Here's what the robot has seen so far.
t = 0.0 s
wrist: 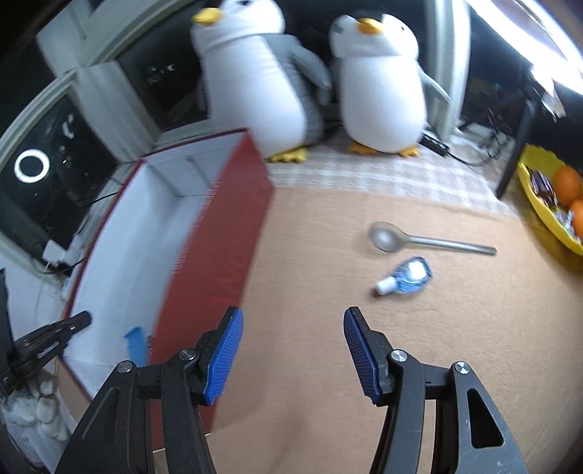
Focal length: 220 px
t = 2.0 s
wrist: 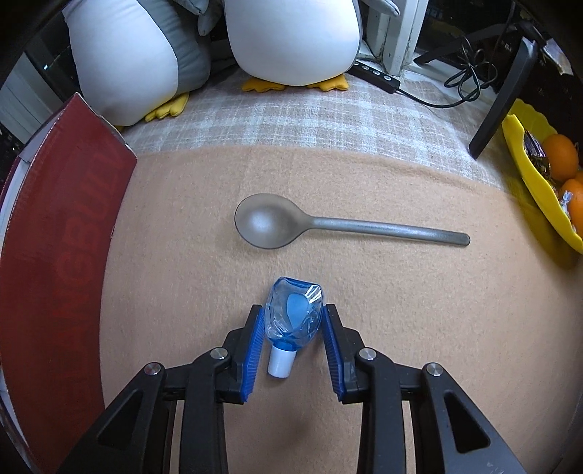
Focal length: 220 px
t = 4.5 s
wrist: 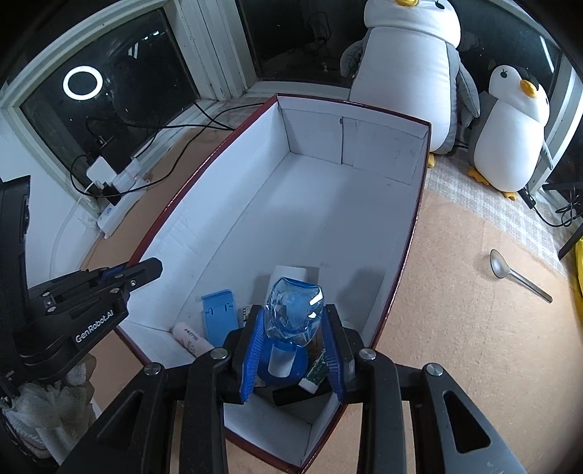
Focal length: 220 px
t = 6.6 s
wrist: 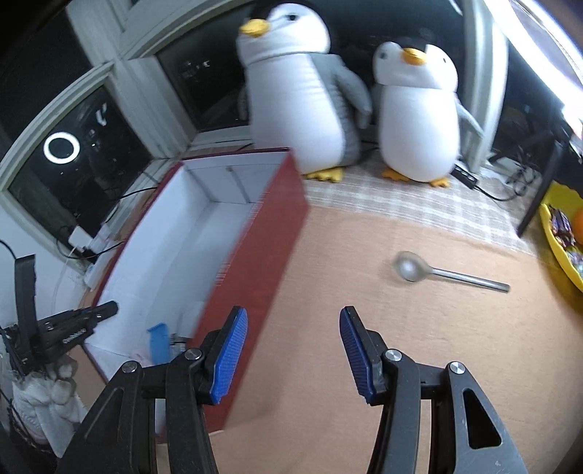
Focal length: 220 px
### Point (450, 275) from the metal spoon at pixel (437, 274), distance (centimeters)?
Around 1.8 cm.

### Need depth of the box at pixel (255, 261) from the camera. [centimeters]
Around 20.1 cm.

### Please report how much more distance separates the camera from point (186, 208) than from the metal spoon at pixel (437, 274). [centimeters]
Around 11.3 cm.

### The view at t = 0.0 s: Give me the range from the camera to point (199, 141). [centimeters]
Around 22.6 cm.

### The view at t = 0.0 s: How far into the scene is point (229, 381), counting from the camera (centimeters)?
Around 19.0 cm.

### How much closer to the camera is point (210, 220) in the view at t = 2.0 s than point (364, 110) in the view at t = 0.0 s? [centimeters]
9.0 cm.

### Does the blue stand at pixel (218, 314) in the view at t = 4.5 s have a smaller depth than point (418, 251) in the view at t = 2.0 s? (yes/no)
No.

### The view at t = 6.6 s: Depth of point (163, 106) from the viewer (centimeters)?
Around 42.1 cm.

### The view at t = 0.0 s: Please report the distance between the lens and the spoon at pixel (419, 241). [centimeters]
Around 21.2 cm.

